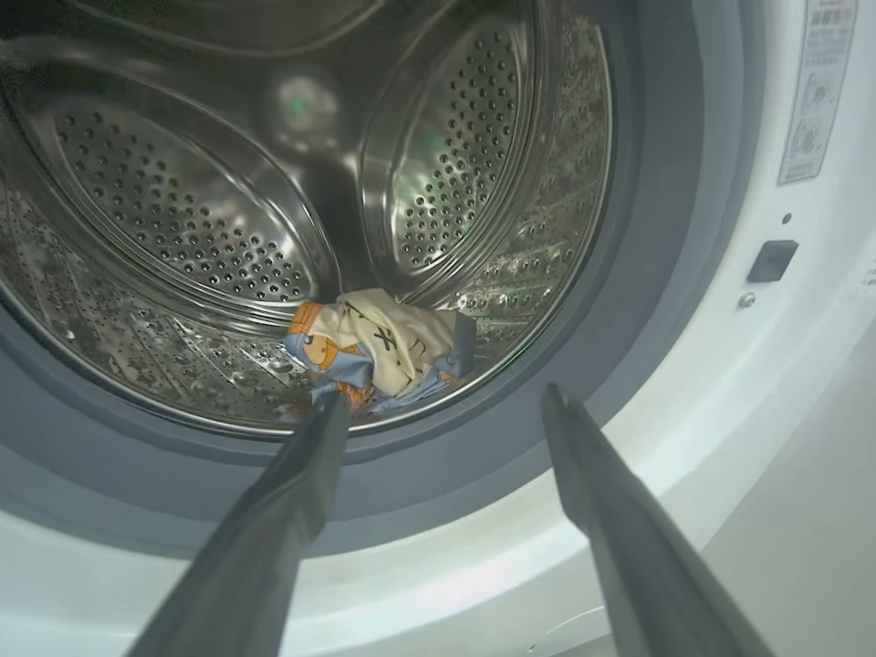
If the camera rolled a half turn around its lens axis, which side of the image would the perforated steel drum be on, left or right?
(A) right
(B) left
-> A
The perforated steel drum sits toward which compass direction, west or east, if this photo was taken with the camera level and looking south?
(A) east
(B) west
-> A
